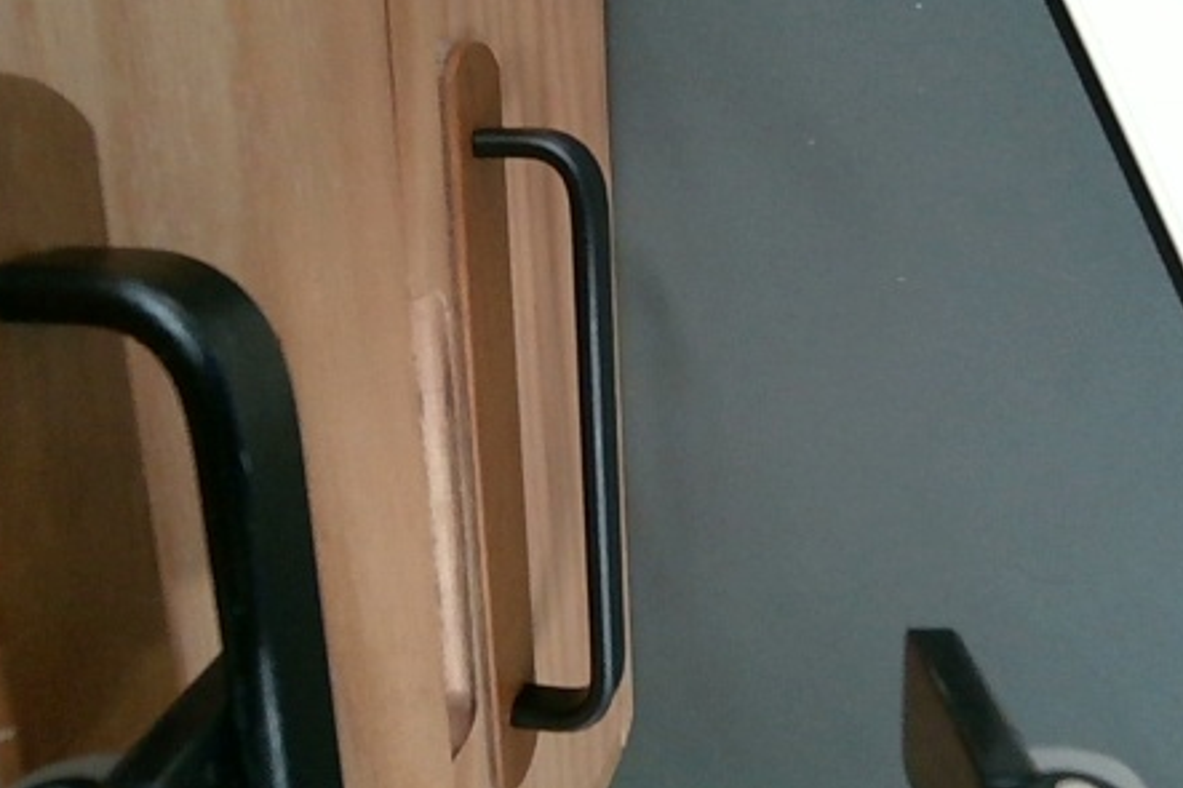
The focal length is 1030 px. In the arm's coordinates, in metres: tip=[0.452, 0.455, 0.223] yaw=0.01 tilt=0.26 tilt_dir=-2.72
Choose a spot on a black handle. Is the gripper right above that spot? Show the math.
Black handle: at (546, 706)
Going straight down, the gripper lands at: (785, 290)
Gap right in the image ≈ -0.052 m
Gap up in the image ≈ -0.094 m
Image right, in the arm's axes = (cos(yaw), sin(yaw)) = (cos(0.01), sin(0.01)) = (1.000, 0.010)
Image up, in the arm's axes = (-sin(yaw), cos(yaw)) = (-0.010, 1.000)
Move = gap right * image right + gap up * image up = -0.052 * (1.000, 0.010) + (-0.094) * (-0.010, 1.000) = (-0.051, -0.095) m
Goal = tip + move = (0.452, 0.455) + (-0.051, -0.095) = (0.401, 0.360) m
Distance to move = sqrt((-0.051)^2 + (-0.095)^2) = 0.108 m
Lined up (within 0.02 m)? 0.108 >= 0.02, so no
